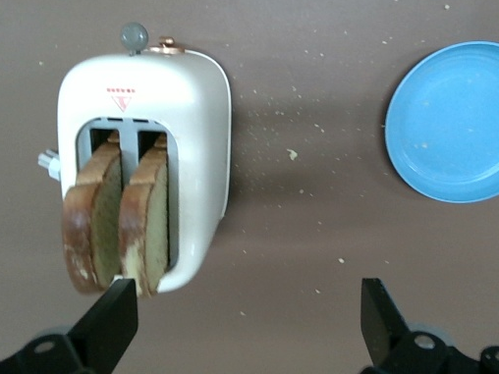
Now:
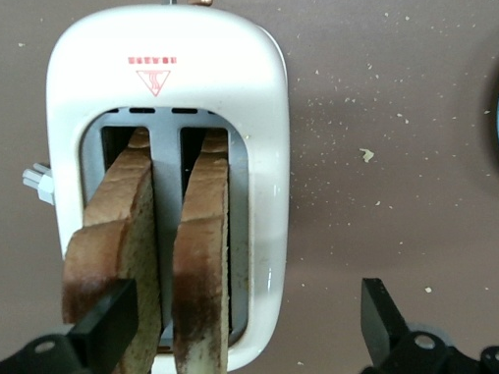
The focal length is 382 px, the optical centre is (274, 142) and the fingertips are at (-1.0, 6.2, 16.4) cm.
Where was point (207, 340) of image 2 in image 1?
[136, 245]
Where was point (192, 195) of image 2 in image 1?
[138, 170]
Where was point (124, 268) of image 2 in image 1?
[96, 208]
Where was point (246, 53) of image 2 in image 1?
[177, 87]
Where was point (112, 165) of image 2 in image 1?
[95, 151]
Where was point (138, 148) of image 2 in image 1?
[113, 142]
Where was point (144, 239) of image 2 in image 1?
[113, 197]
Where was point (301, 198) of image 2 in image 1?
[243, 185]
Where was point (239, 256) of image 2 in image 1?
[174, 213]
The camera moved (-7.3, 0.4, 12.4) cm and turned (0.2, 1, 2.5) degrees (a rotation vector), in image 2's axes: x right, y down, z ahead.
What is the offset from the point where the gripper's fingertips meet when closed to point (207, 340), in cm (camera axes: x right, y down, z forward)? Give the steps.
Match in image 1: (136, 245)
Lens distortion: small
With the camera's turn undone = (136, 245) rotated by (-0.2, -1, -2.5) degrees = (133, 253)
Parallax in y = 253 - 340 = -87 px
Pixels from centre = 253 - 142 = 111 px
Depth = (focal length * move down - pixels from centre * move ahead) / parallax = (382 * 0.4 - 111 * 12.4) / (-87) = (152.8 - 1376.4) / (-87) = -1223.6 / (-87) = 14.1 cm
Right of the camera = (x - centre x) * depth / focal length = (207 - 274) * 14.1 / 382 = -2.5 cm
Down from the camera = (y - centre y) * depth / focal length = (340 - 142) * 14.1 / 382 = 7.3 cm
Offset = (right, down, depth) - fingertips = (-2.5, 7.3, 14.1) - (-1.0, 6.2, 16.4) = (-1.5, 1.1, -2.3) cm
Between the fingers? yes
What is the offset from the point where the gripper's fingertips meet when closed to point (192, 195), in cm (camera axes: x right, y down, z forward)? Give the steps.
Match in image 1: (138, 170)
Lens distortion: small
With the camera's turn undone = (138, 170) rotated by (-0.2, -1, -2.5) degrees = (132, 178)
Parallax in x = 132 - 192 = -60 px
Pixels from centre = 132 - 274 = -142 px
Depth = (focal length * move right - pixels from centre * move ahead) / parallax = (382 * (-7.3) - (-142) * 12.4) / (-60) = (-2788.6 - (-1760.8)) / (-60) = -1027.8 / (-60) = 17.1 cm
Right of the camera = (x - centre x) * depth / focal length = (192 - 274) * 17.1 / 382 = -3.7 cm
Down from the camera = (y - centre y) * depth / focal length = (195 - 142) * 17.1 / 382 = 2.4 cm
Offset = (right, down, depth) - fingertips = (-3.7, 2.4, 17.1) - (-1.0, 6.2, 16.4) = (-2.7, -3.8, 0.7) cm
Between the fingers? no
